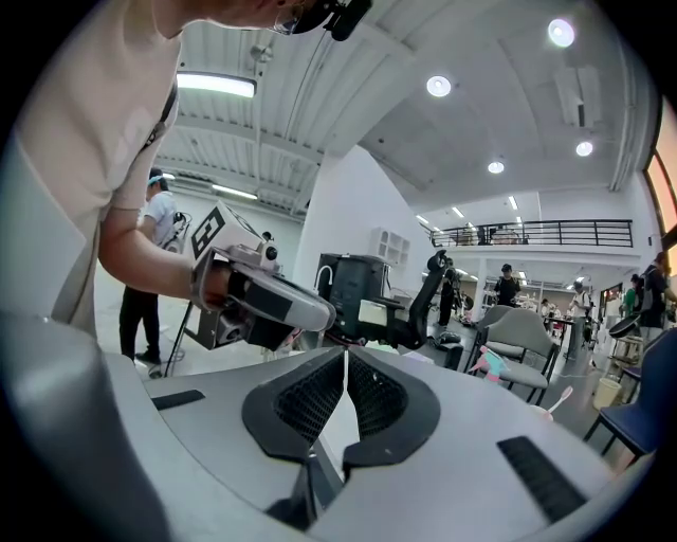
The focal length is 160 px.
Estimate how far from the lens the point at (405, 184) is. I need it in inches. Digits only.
245.8
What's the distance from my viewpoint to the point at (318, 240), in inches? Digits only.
76.9
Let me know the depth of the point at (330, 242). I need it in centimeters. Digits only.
277.8
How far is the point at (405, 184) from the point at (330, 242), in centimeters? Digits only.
555.3
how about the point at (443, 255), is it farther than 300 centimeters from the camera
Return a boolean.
false
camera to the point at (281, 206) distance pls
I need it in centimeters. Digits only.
435.7
